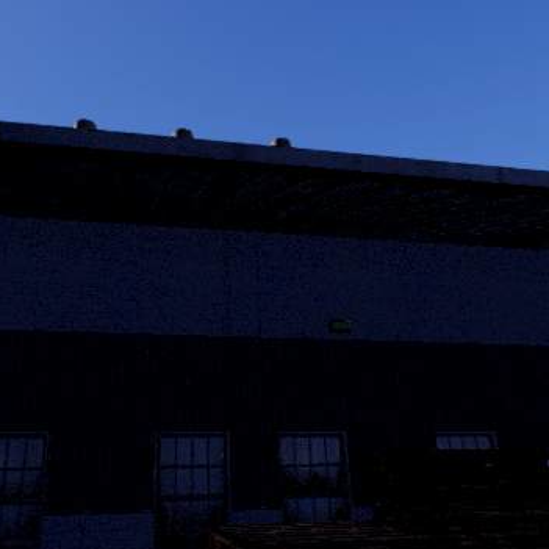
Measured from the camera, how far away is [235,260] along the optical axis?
11298mm

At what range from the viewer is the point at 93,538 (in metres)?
8.36

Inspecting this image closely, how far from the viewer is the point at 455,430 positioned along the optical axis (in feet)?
36.7

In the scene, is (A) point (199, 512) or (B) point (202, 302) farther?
(B) point (202, 302)

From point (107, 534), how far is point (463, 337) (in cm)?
889

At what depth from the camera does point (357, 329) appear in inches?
453

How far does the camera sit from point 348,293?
464 inches

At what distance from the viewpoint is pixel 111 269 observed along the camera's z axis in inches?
409

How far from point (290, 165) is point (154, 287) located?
6.28 metres

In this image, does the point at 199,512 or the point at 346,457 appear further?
the point at 346,457

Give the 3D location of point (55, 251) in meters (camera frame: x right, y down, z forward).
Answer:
(-4.68, -0.48, 10.19)

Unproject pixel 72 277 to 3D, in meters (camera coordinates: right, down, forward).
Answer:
(-4.27, 0.09, 10.08)

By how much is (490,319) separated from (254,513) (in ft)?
23.7

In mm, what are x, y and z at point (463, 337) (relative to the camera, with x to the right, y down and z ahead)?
(4289, 1527, 12205)

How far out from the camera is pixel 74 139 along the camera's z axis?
175 inches

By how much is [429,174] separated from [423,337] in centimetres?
714

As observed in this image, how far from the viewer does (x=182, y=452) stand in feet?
31.2

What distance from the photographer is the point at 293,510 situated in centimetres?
973

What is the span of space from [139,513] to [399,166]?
295 inches

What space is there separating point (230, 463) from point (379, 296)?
516 cm
